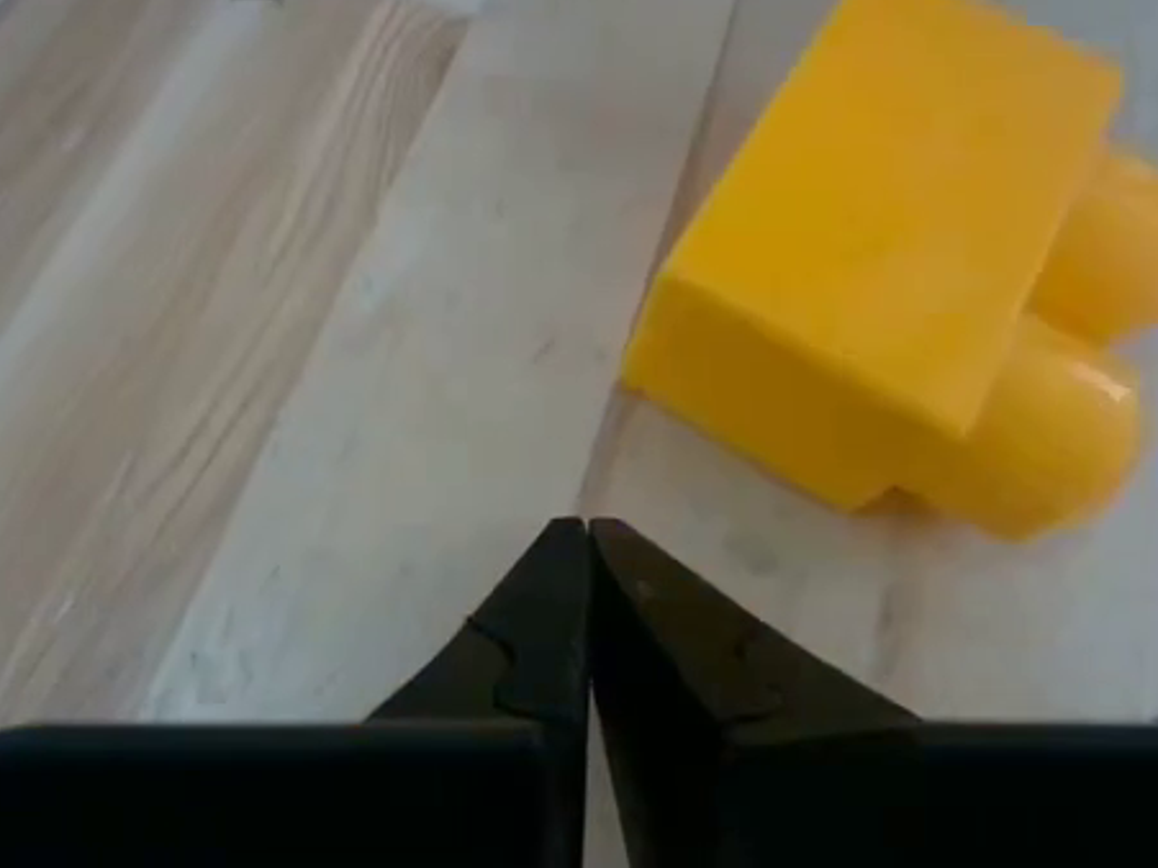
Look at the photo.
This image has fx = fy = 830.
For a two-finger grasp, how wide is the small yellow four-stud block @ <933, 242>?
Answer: 2.2 in
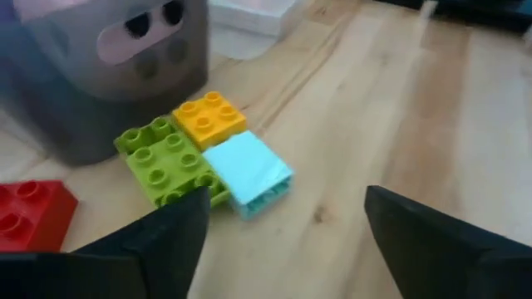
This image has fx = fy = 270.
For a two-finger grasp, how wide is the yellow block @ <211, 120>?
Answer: 1.2 in
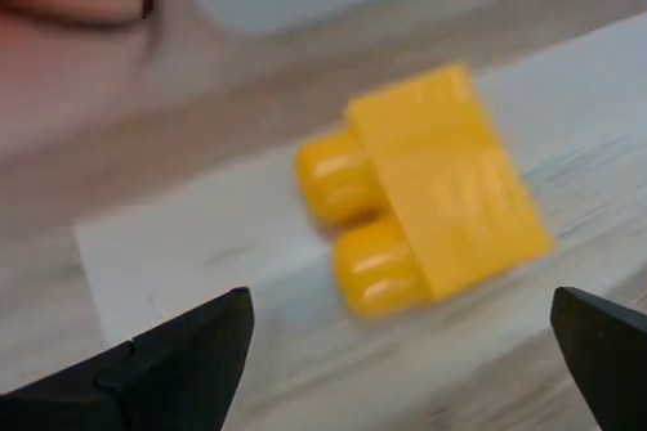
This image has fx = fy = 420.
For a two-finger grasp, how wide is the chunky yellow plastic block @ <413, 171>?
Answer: 2.4 in
